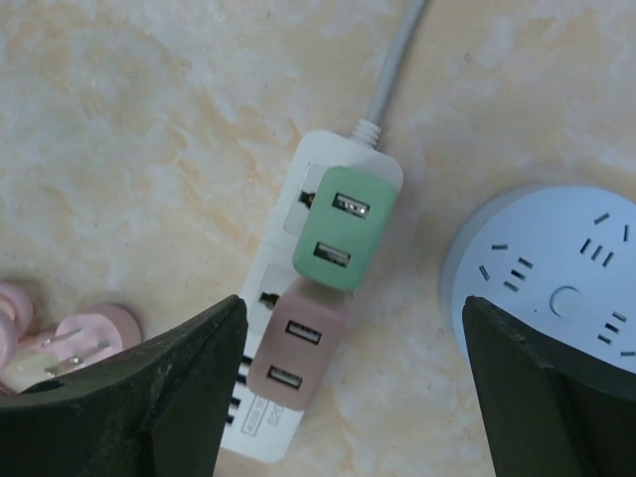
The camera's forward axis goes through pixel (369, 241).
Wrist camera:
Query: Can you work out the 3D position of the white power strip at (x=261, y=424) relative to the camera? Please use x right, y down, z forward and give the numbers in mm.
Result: [-51, 87, 204]
